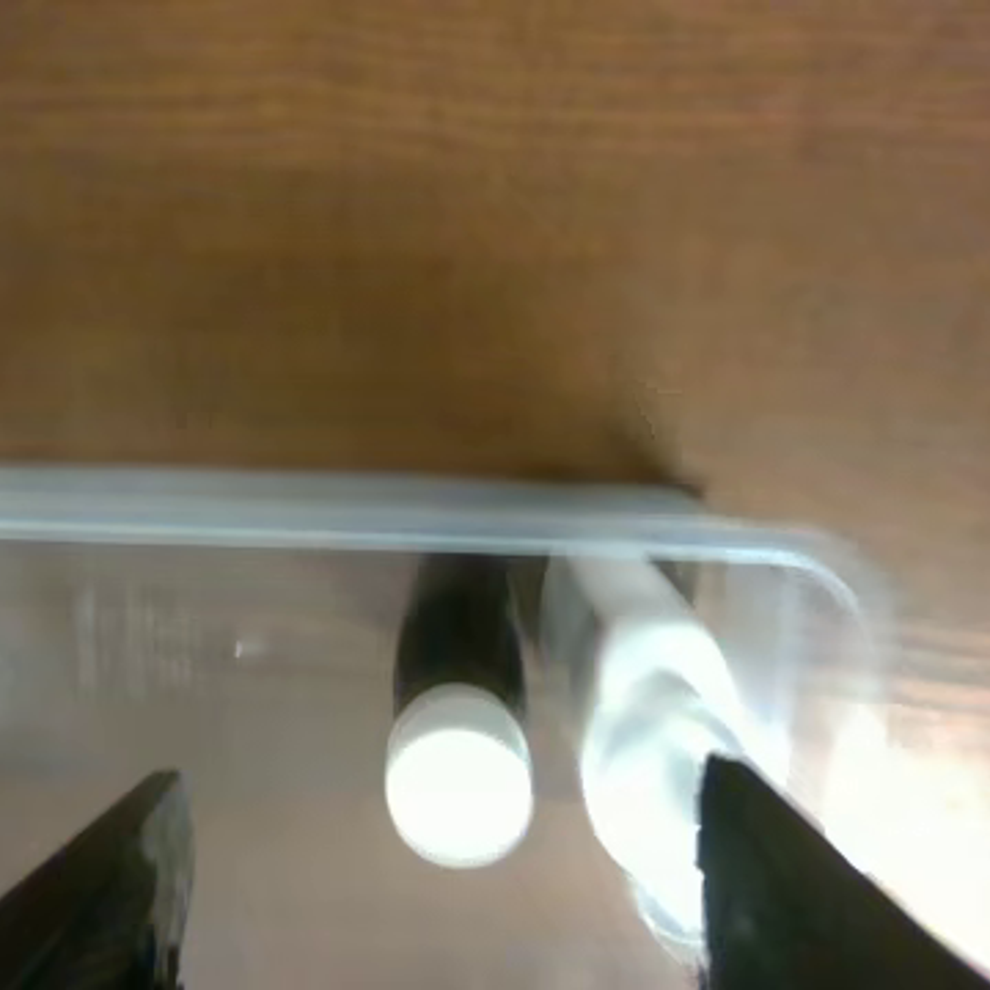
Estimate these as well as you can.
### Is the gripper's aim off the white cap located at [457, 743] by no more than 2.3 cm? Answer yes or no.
no

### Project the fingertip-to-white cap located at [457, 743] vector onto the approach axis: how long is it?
Approx. 7.1 cm.

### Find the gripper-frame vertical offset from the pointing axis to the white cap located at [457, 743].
Down 5.0 cm.

